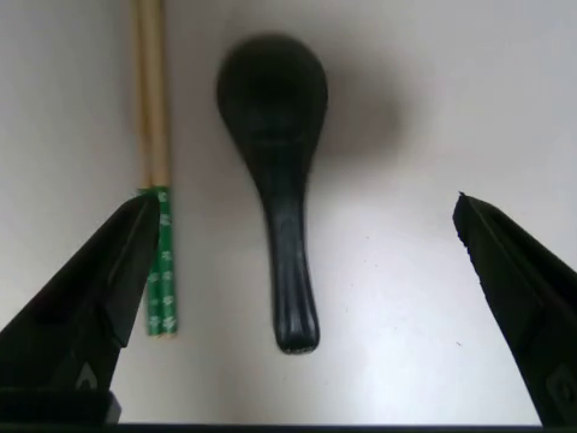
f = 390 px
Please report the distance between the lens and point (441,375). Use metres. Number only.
0.207
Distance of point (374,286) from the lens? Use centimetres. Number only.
19.5
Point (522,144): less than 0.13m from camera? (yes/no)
No.
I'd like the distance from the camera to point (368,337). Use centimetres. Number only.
20.2
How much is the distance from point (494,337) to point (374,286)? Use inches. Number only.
2.7
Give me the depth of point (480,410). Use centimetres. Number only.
21.2
